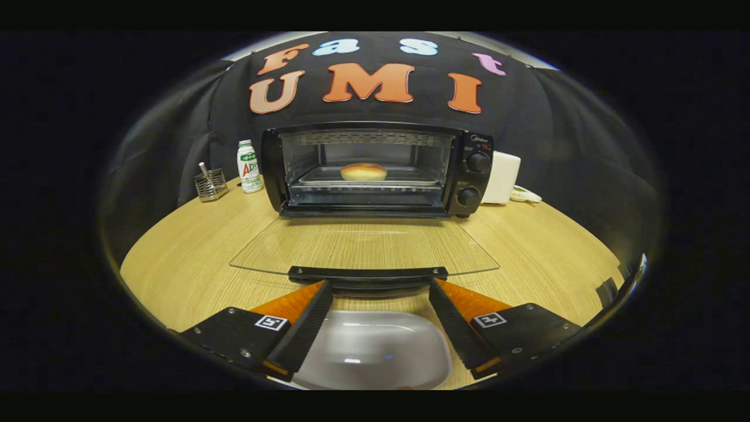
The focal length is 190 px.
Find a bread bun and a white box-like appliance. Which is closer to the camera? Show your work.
Bread bun: pixel (363, 171), depth: about 30.4 cm
White box-like appliance: pixel (503, 177), depth: about 36.7 cm
Comparison: 30.4 < 36.7
Closer to the camera: bread bun
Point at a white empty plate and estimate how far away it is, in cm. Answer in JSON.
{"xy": [375, 351], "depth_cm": 11.9}
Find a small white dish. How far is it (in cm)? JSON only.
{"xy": [524, 194], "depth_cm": 48.7}
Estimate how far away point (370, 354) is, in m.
0.116
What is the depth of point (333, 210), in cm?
30.4
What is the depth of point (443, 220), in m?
0.334
